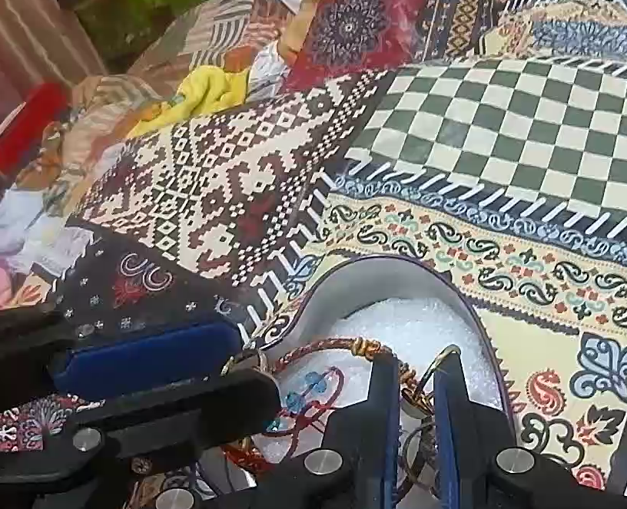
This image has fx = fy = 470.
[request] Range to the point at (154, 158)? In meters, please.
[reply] 0.333 meters
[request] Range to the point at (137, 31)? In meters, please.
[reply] 1.430 meters
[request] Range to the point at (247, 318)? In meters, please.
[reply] 0.222 meters
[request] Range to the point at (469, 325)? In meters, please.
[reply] 0.136 meters
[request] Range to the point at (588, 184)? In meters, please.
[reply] 0.187 meters
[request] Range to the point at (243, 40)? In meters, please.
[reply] 0.921 meters
